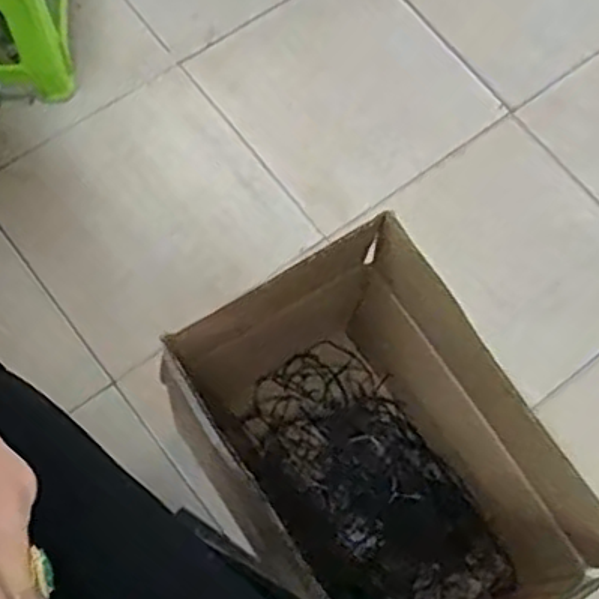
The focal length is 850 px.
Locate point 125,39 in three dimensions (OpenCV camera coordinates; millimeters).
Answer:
(-305, -453, 1511)

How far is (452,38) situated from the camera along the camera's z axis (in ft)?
4.980

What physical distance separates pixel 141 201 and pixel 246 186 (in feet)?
0.583

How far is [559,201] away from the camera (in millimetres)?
1466

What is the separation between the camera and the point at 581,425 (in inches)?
51.26

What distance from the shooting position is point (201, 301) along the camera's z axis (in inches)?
53.74

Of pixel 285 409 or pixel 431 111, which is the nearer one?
pixel 285 409

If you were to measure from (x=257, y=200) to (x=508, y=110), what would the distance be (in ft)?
1.518

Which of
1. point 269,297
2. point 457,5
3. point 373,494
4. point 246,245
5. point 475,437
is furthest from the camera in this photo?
point 457,5

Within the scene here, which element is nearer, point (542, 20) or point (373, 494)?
point (373, 494)

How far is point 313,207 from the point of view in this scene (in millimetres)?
1398

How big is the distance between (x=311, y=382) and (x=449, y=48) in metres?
0.657

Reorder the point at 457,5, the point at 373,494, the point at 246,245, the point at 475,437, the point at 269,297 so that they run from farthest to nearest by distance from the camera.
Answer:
the point at 457,5
the point at 246,245
the point at 373,494
the point at 475,437
the point at 269,297

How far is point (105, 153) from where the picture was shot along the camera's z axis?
144.6 cm

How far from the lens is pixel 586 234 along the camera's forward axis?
144.7 centimetres

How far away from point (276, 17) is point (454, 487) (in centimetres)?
90.5

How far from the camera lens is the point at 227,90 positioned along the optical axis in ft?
4.812

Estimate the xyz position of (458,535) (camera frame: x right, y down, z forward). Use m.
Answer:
(0.219, 0.325, 1.161)

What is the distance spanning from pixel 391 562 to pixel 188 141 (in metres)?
0.765

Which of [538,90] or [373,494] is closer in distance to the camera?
[373,494]

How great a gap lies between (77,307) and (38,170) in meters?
0.267

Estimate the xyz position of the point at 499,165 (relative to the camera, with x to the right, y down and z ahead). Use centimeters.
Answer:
(33.9, -22.6, 148.0)

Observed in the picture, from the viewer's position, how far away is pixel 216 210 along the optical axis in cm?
141.2
